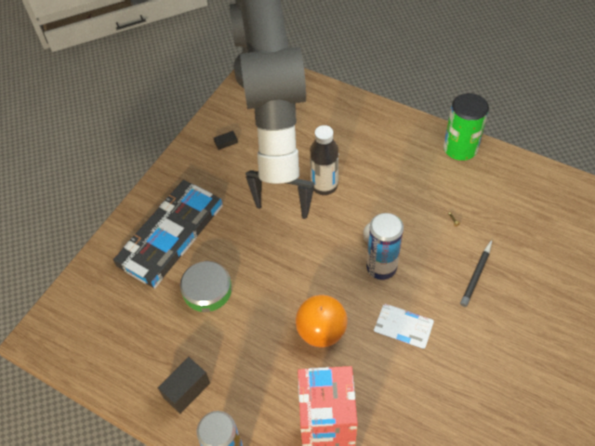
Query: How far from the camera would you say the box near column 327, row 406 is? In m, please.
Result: 0.87
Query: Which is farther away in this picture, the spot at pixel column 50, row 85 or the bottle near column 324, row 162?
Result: spot at pixel column 50, row 85
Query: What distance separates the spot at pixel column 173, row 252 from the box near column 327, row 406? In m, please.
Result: 0.47
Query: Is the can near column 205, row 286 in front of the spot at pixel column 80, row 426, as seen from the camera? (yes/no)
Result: yes
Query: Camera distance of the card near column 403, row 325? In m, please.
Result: 1.16
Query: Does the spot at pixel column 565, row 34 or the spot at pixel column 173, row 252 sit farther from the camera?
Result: spot at pixel column 565, row 34
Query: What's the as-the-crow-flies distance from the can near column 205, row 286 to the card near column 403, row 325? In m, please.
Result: 0.33
